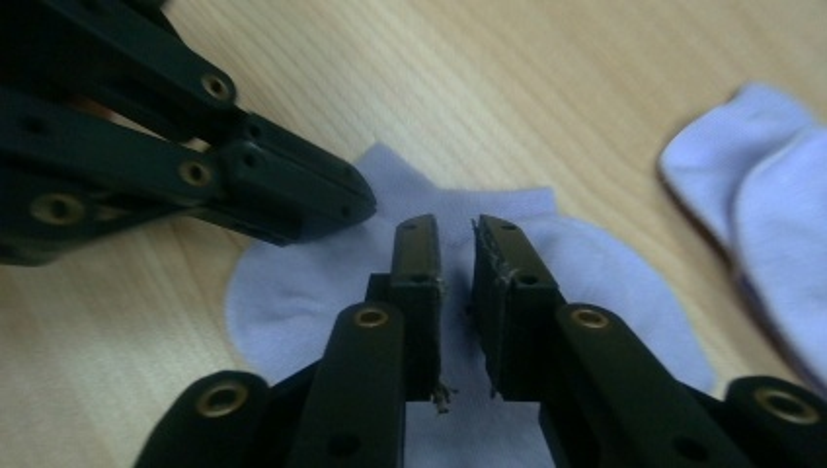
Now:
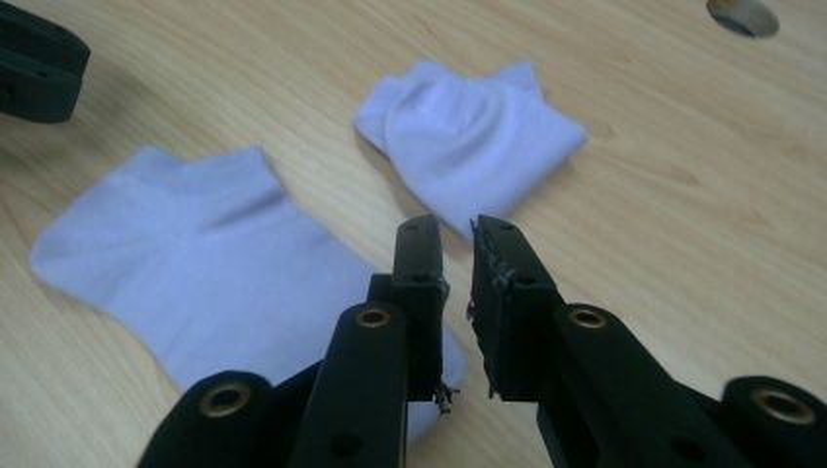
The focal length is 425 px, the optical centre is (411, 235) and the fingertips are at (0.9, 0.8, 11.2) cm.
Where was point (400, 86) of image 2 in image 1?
[742, 126]
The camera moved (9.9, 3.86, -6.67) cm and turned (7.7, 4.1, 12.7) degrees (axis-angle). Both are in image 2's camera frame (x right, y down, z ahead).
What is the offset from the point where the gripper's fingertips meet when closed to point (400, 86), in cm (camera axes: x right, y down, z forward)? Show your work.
Match in image 1: (742, 126)
Lens distortion: small
With the camera's turn undone = (742, 126) rotated by (-7.7, -4.1, -12.7) degrees = (663, 128)
Shift in x = 663 - 400 = 263 px
Pixels from centre = 663 - 411 = 252 px
Depth = (focal length * move right - pixels from centre * move ahead) / shift = (425 * 9.9 - 252 * (-6.67)) / 263 = (4207.5 - (-1680.84)) / 263 = 5888.34 / 263 = 22.4 cm
Right of the camera = (x - centre x) * depth / focal length = (400 - 411) * 22.4 / 425 = -0.6 cm
Down from the camera = (y - centre y) * depth / focal length = (86 - 235) * 22.4 / 425 = -7.9 cm
From the fingertips = (right, down, depth) - fingertips = (-0.6, -7.9, 22.4) - (0.9, 0.8, 11.2) = (-1.5, -8.7, 11.2) cm
If I closed now, would that point be between the fingertips? no
